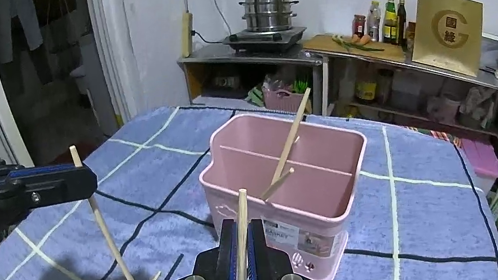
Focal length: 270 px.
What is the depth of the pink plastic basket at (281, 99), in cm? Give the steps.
Real span: about 18.4 cm
Opposite edges: (263, 97), (301, 102)
Apparent span = sqrt((301 - 263)^2 + (102 - 97)^2) = 38 px
Distance = focal length * real span / apparent span = 270 * 18.4 / 38 = 130.7 cm
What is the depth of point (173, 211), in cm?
37.9
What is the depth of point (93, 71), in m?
1.689
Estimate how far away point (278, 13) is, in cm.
116.7
